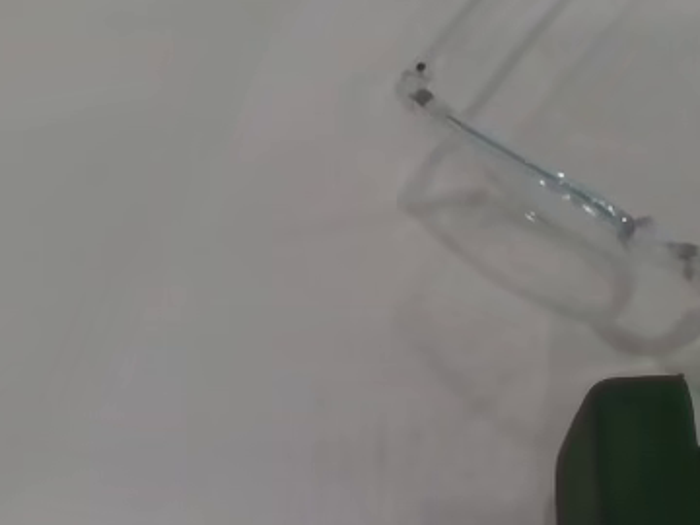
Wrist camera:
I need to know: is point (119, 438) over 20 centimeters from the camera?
Yep.
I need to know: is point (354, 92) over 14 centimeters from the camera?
Yep.
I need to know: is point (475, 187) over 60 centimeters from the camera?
Nope.
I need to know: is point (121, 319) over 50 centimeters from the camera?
Nope.
